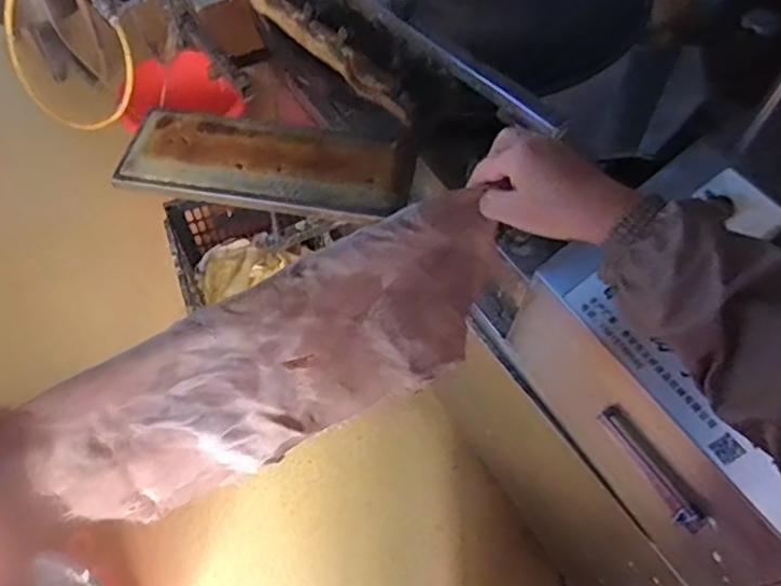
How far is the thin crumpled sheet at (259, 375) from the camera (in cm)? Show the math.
Opposite edges: (31, 480), (494, 252)
Actual span ~ 44.9 cm
Apparent span = sqrt((494 - 31)**2 + (480 - 252)**2) = 516 px
Focal length ~ 610 px
Distance = focal length * actual span / apparent span = 610 * 44.9 / 516 = 53.1 cm
